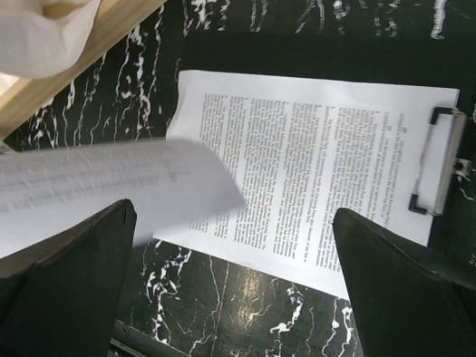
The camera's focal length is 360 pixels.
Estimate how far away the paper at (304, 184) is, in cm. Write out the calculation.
Physical size ≈ 21.0 cm
Opposite edges: (293, 281), (316, 80)
Apparent size = √((316 - 293)² + (281 - 80)²) = 202 px
Distance = focal length · physical size / apparent size = 360 · 21.0 / 202 = 37.4 cm
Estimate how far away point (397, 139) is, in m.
0.327
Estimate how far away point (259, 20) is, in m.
0.391
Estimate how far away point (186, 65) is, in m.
0.433
